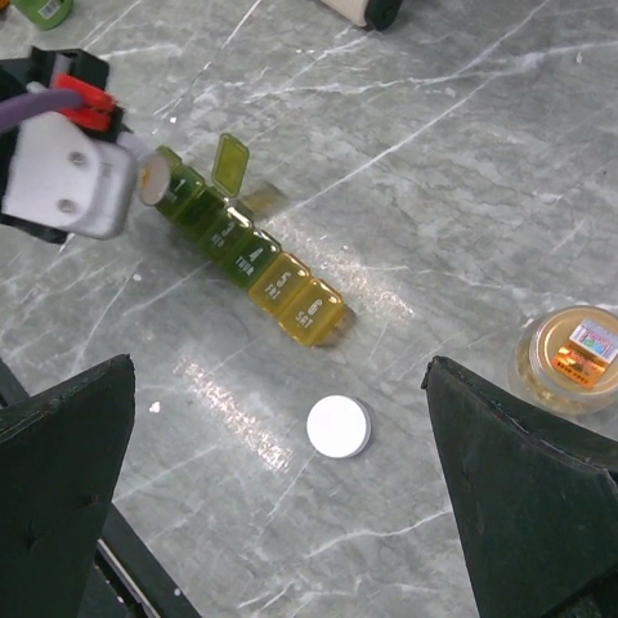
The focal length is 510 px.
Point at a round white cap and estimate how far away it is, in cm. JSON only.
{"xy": [336, 421], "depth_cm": 31.9}
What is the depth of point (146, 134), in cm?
44.2
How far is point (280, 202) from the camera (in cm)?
38.3
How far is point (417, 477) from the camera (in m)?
0.307
